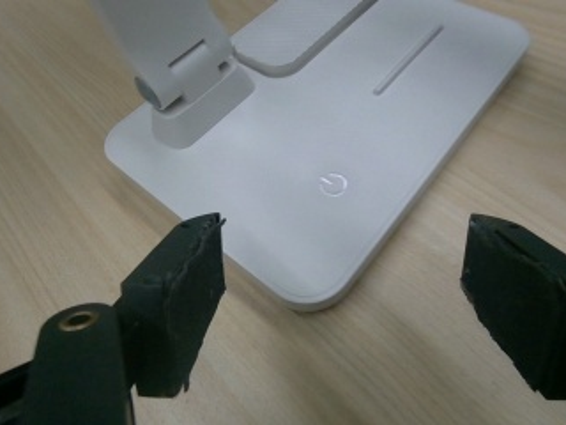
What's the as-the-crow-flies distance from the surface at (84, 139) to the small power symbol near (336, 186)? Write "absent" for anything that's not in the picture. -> Roughly 13.3 cm.
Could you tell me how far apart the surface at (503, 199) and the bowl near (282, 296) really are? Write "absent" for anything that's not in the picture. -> absent
